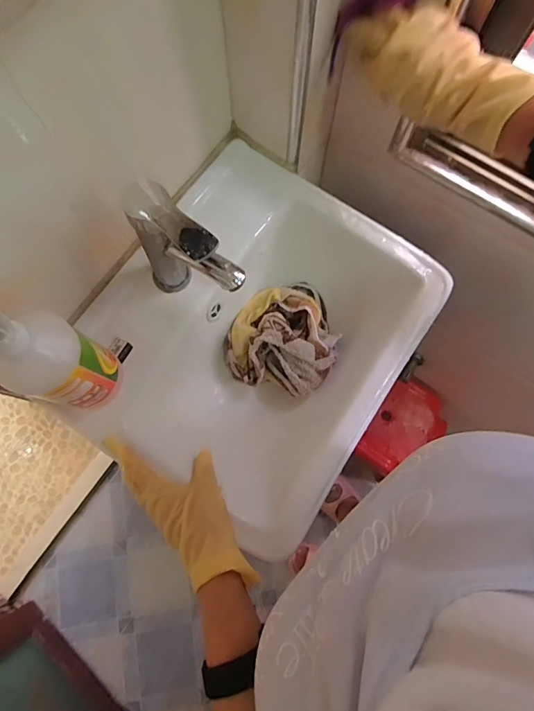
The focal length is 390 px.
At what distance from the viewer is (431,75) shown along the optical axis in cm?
35.9

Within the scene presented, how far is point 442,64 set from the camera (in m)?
0.353

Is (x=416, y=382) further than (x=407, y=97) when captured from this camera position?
Yes

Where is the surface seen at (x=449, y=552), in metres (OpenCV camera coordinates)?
(0.098, 0.106, 0.212)

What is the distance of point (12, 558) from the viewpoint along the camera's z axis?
53.24 inches

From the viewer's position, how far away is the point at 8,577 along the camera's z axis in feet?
4.245

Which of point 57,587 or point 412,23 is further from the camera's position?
point 57,587

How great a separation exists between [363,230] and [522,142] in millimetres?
204

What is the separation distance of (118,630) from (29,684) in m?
0.272

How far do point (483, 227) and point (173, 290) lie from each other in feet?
1.453

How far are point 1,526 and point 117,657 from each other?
603 millimetres

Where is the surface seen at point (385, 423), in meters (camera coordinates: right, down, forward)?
(0.334, 0.191, 1.113)

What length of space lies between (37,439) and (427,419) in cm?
134.5

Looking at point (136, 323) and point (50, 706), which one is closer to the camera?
point (136, 323)

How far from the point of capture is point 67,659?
45.04 inches

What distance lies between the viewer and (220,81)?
477 mm

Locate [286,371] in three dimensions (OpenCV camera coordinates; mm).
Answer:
(25, 21, 524)

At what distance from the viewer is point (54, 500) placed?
1390 millimetres

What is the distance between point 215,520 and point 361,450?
0.768 metres

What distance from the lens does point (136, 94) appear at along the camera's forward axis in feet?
1.247

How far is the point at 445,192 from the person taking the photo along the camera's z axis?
55.0 centimetres

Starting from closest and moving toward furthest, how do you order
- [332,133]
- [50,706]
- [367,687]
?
[367,687] < [332,133] < [50,706]

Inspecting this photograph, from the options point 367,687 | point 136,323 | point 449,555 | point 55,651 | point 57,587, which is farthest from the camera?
point 57,587
